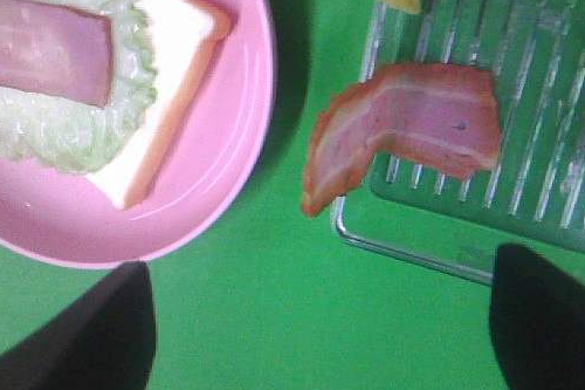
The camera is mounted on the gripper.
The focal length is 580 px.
the plate at (49, 216) left or right of hand: left
remaining fingertip advance to the plate at (49, 216): 0.175 m
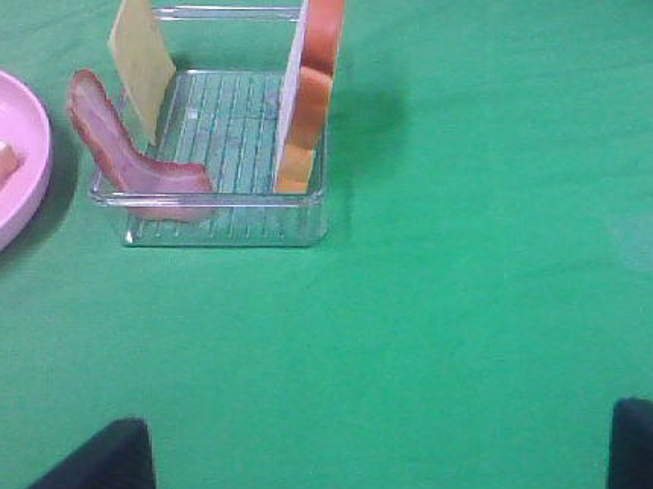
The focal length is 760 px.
the bacon strip at (132, 170) left or right of hand: left
remaining fingertip advance to the bacon strip at (132, 170): 0.357 m
